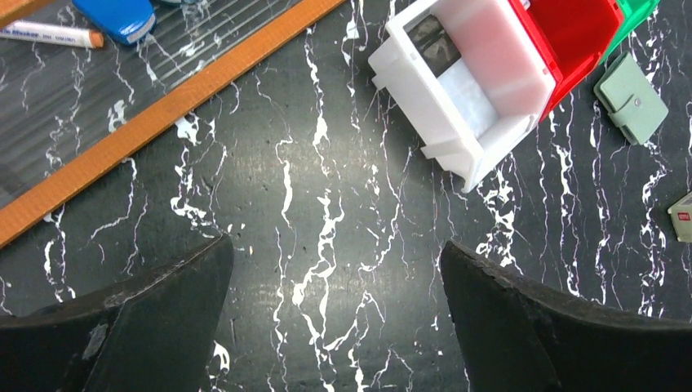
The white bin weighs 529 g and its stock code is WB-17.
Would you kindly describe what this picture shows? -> Two dark gripper fingers reach over a black marble-patterned surface with white, red and green bins at the top right, a small green wallet-like item at the right, and a marker and a blue object beyond an orange-brown strip at the top left.
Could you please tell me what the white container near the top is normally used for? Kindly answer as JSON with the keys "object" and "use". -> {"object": "white bin", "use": "storing and sorting small items"}
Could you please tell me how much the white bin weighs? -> The white bin weighs 529 g.
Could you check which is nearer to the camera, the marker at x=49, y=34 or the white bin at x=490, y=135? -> marker
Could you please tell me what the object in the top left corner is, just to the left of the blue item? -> A white marker with an orange end
